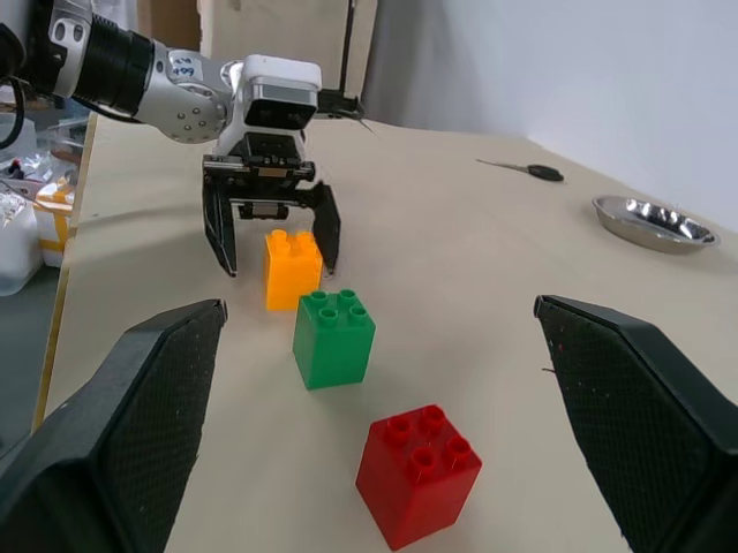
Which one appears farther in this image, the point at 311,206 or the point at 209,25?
the point at 209,25

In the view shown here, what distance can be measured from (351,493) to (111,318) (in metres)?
0.17

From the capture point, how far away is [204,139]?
0.36m

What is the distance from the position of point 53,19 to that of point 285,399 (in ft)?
0.86

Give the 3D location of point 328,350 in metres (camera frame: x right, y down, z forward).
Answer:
(-0.016, 0.037, 0.221)

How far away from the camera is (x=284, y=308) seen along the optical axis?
0.937ft

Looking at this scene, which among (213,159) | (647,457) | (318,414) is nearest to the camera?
(647,457)

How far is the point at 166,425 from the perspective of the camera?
0.07 metres

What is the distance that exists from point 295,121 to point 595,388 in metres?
0.26

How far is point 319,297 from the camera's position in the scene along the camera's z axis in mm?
238

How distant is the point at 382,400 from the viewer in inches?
9.23

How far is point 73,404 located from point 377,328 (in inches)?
9.12

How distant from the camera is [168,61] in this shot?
31.9cm

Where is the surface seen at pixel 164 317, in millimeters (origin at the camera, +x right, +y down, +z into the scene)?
(-37, 8, 84)

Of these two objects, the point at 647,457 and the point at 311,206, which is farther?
the point at 311,206

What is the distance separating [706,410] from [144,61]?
0.35m

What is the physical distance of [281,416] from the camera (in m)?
0.21

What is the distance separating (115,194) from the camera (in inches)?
15.03

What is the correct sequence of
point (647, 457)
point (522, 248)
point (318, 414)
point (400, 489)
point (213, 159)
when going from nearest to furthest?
point (647, 457) → point (400, 489) → point (318, 414) → point (213, 159) → point (522, 248)

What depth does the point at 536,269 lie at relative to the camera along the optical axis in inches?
16.00

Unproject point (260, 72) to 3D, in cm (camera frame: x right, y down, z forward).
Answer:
(-5.9, -11.8, 26.4)

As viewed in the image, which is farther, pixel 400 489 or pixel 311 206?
pixel 311 206

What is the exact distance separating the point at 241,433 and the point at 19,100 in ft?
0.85
